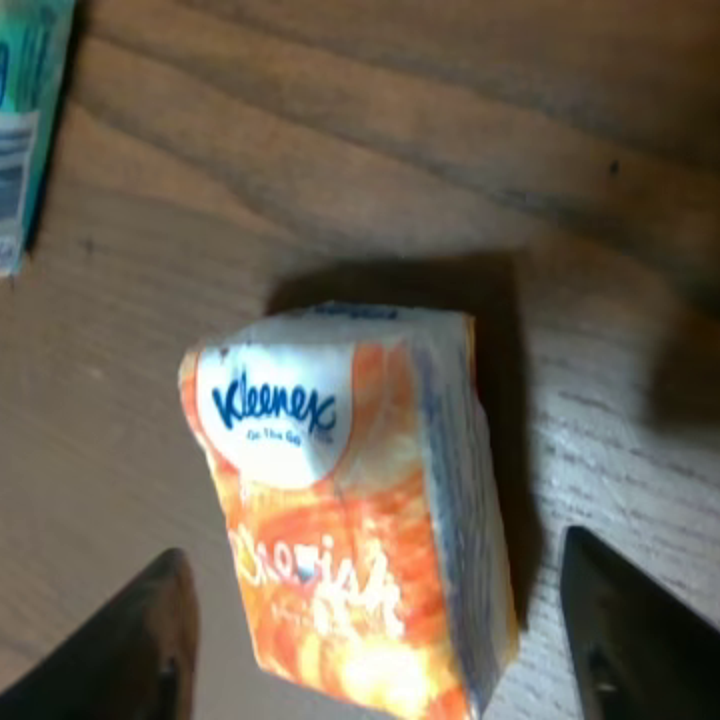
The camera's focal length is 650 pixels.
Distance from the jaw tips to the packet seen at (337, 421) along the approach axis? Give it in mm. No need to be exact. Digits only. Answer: 17
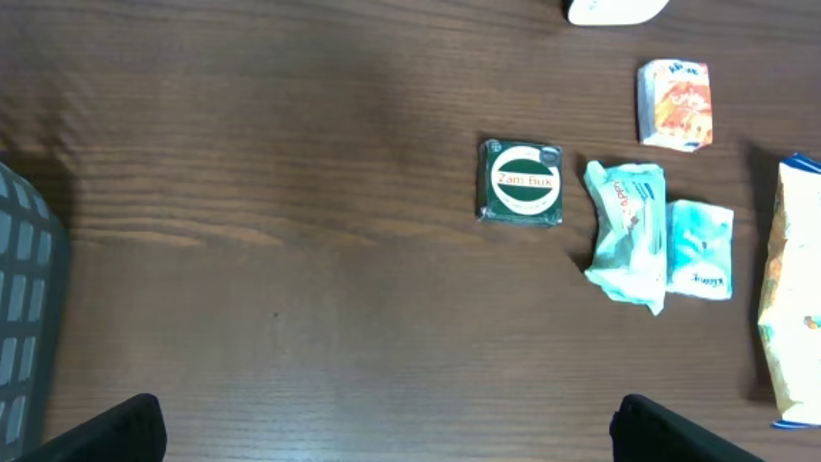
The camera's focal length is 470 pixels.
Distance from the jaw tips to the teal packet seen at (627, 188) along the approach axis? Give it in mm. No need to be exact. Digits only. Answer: 286
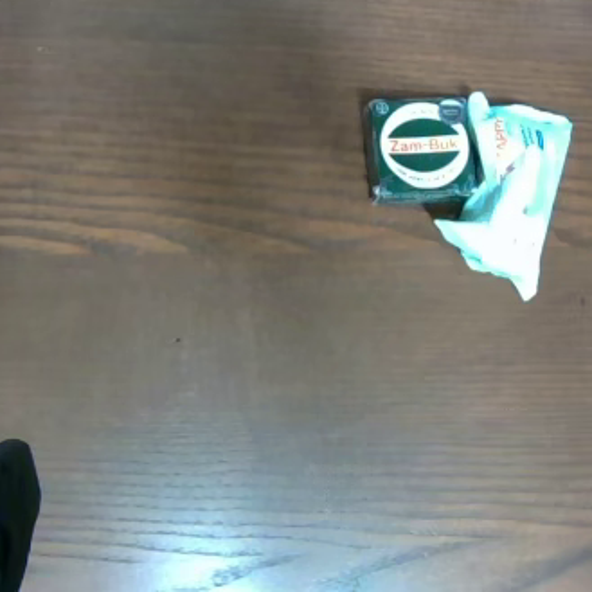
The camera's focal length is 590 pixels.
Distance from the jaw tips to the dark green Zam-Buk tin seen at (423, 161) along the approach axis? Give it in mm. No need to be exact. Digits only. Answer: 283
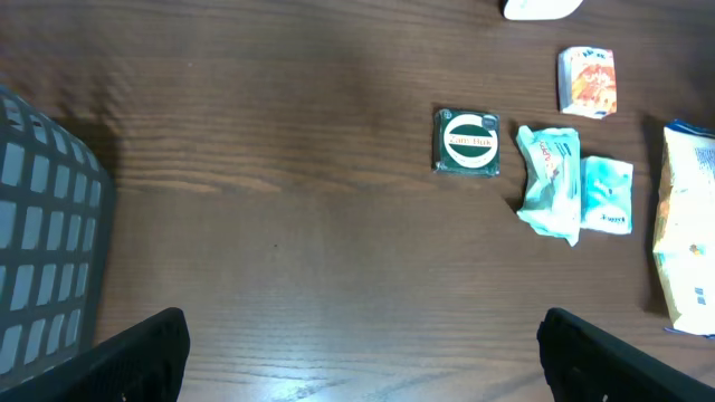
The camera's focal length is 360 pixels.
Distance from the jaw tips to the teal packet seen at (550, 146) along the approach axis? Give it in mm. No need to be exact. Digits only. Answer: 286
